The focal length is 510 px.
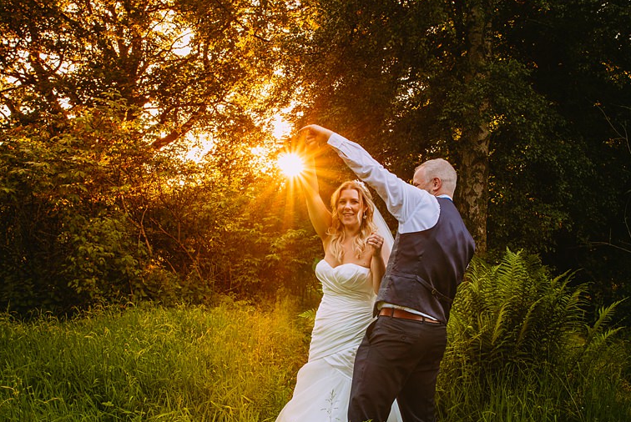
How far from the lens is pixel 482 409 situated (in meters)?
4.12

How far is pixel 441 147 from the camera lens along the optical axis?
32.6ft

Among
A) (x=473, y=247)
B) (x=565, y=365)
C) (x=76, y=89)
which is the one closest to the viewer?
(x=473, y=247)

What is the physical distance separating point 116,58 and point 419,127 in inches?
433

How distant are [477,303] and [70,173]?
7408 millimetres

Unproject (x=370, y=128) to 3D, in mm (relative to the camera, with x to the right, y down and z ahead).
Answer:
(1100, -1637, 10370)

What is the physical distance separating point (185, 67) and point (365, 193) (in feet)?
47.6

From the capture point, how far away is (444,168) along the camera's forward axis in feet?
11.8

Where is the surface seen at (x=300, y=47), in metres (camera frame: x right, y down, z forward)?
(-0.33, -3.38, 10.84)

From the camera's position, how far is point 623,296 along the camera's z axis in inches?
366

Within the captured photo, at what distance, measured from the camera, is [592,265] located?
32.3 feet

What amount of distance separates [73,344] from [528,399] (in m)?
4.79

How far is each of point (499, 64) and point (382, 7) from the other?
2.38 m

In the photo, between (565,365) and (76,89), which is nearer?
(565,365)

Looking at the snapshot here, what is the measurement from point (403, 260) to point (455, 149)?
272 inches

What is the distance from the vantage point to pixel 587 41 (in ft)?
30.5

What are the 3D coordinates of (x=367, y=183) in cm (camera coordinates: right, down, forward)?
(34, -18, 336)

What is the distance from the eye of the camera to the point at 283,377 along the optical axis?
17.3 feet

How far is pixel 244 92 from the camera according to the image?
56.7 feet

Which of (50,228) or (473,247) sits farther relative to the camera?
(50,228)

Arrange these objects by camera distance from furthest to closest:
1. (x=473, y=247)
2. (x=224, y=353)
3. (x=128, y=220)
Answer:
(x=128, y=220)
(x=224, y=353)
(x=473, y=247)

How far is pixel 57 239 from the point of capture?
9.22 meters
